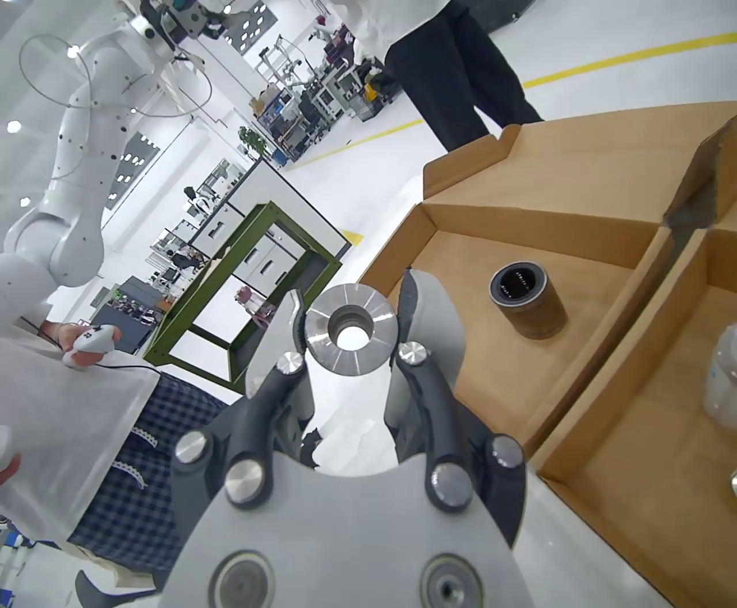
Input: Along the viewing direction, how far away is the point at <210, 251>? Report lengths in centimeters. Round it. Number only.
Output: 175
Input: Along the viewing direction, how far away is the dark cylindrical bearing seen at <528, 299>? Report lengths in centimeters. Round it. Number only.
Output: 23
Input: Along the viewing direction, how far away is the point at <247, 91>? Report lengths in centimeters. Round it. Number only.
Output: 504
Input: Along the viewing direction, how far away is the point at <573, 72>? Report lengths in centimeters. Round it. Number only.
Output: 141
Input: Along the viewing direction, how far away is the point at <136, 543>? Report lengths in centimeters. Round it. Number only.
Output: 46
